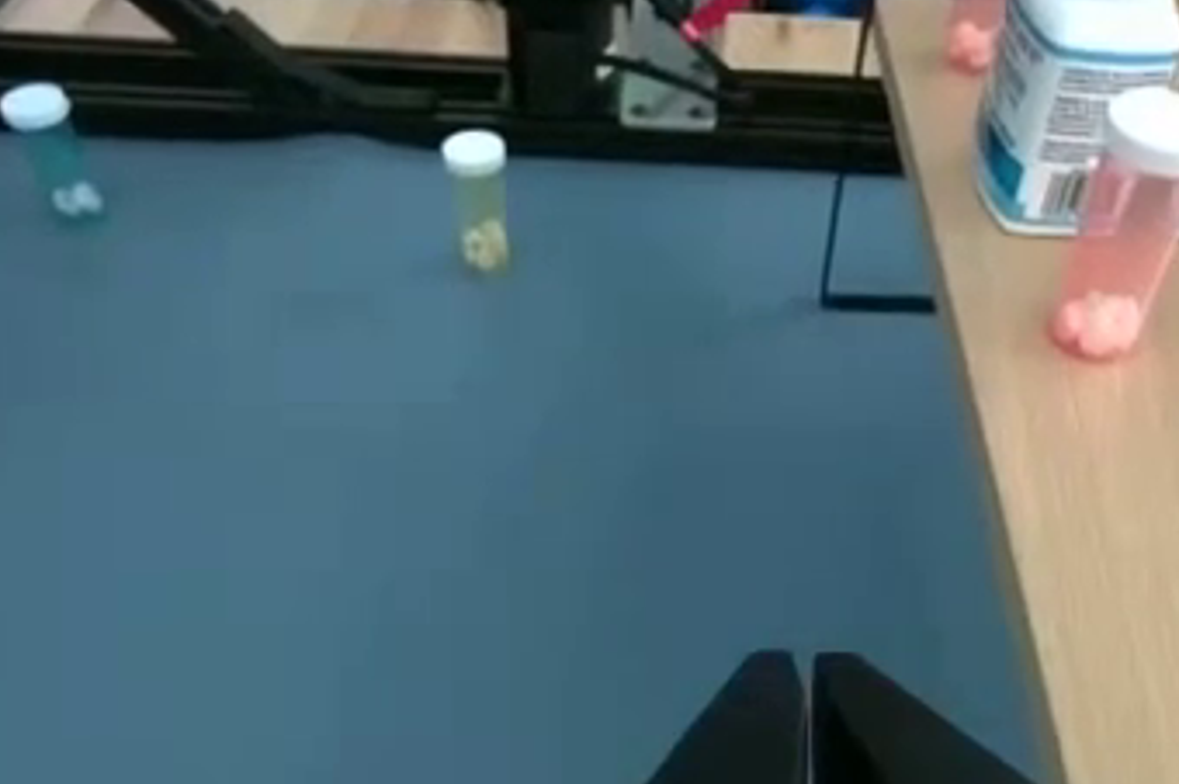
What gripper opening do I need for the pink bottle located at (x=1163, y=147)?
~2.2 centimetres
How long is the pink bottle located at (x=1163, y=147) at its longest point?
~6.3 centimetres
